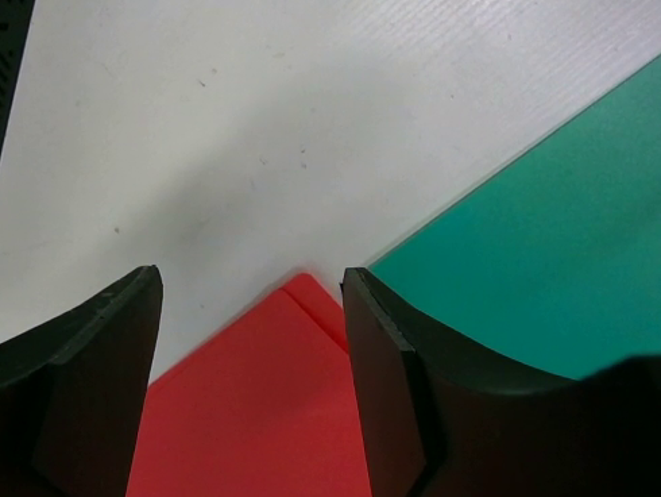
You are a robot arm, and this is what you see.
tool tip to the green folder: 15.2 cm
